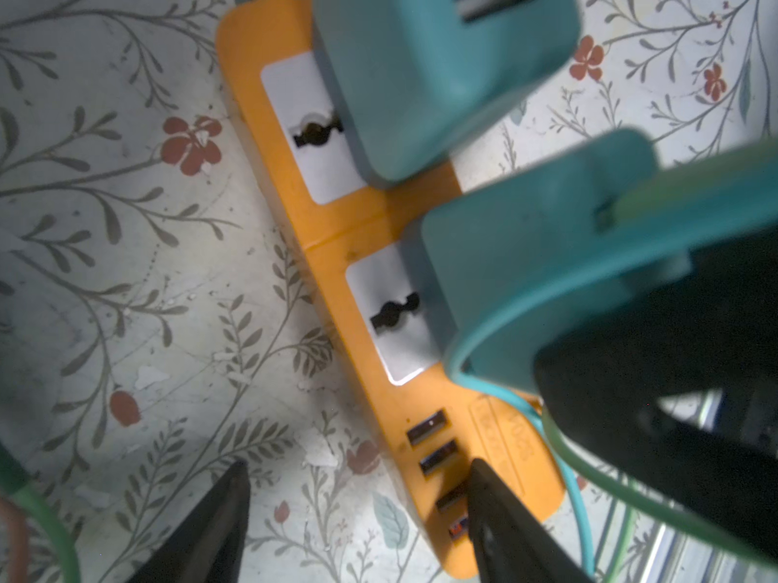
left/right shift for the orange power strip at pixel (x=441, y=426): right: 0.024 m
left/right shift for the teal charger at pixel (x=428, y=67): right: 0.011 m
